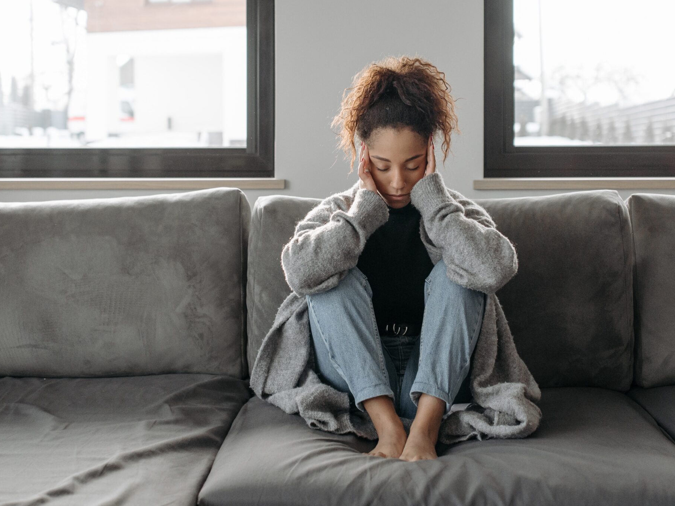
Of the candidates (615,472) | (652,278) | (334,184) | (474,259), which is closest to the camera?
(615,472)

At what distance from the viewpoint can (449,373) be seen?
46.6 inches

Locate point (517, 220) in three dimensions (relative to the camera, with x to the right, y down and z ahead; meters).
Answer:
(0.42, -0.07, 1.52)

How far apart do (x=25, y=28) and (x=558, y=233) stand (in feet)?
6.43

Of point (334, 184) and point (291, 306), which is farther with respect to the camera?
point (334, 184)

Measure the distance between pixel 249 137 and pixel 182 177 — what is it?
0.26 m

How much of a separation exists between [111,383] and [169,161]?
3.17 ft

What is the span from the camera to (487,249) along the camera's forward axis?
123 cm

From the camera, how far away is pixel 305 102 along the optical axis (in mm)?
2073

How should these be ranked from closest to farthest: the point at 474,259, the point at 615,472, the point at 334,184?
the point at 615,472 < the point at 474,259 < the point at 334,184

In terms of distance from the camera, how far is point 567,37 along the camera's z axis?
2183mm

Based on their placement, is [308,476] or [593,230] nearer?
[308,476]

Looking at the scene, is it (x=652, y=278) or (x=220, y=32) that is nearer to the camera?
(x=652, y=278)

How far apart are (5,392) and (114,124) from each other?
44.8 inches

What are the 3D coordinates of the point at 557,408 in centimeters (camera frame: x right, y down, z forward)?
(44, 31, 131)

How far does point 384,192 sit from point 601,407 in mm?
626

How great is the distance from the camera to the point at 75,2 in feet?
7.70

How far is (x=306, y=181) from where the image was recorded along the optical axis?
2099 mm

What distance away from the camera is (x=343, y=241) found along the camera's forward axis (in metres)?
1.28

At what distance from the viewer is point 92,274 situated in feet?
5.20

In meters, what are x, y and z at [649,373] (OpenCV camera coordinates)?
(0.69, 0.27, 1.43)

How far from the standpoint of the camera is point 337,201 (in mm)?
1437

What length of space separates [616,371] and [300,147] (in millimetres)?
1144
